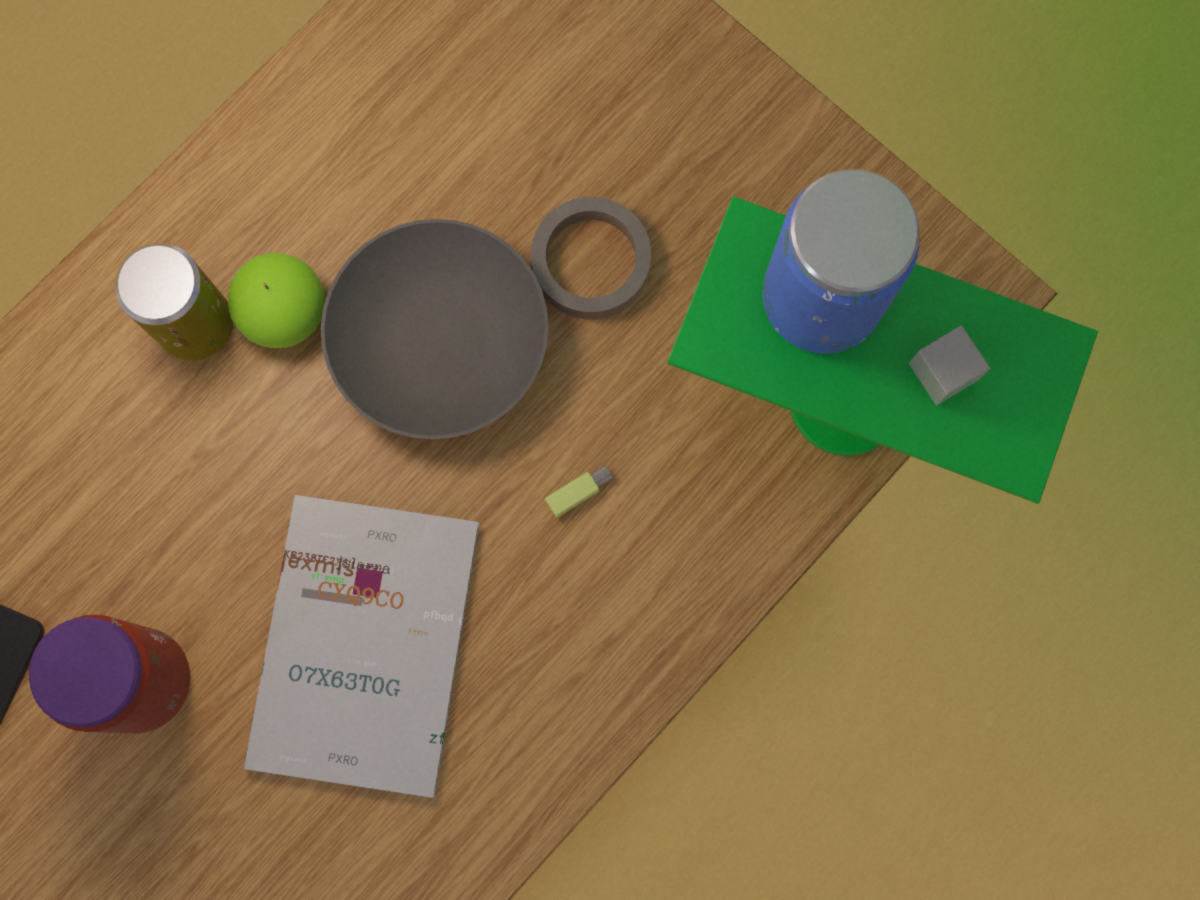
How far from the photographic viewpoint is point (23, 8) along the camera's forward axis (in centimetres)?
222.2

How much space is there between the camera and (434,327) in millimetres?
1340

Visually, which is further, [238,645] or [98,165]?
[98,165]

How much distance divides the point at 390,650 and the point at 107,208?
3.708ft

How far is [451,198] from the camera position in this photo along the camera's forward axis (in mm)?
1365

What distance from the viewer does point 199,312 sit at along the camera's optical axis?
4.086ft

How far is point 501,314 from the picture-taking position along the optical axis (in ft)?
4.385

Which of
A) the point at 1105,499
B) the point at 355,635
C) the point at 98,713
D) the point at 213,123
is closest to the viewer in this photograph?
the point at 98,713

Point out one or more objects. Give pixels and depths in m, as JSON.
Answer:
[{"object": "plug", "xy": [577, 491], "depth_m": 1.304}, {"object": "block", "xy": [949, 365], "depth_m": 1.112}]

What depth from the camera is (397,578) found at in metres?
1.293

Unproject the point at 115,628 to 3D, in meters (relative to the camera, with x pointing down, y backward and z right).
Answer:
(0.129, -1.152, -0.351)

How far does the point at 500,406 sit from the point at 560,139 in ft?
0.822

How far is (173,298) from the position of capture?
4.009ft

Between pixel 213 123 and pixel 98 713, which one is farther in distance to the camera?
pixel 213 123

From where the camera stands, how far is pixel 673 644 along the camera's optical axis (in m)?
1.294

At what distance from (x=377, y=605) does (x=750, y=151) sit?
1.643 feet

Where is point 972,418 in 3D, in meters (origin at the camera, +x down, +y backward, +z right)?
(-0.023, -1.142, 0.268)

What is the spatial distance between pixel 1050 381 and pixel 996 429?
0.177 feet
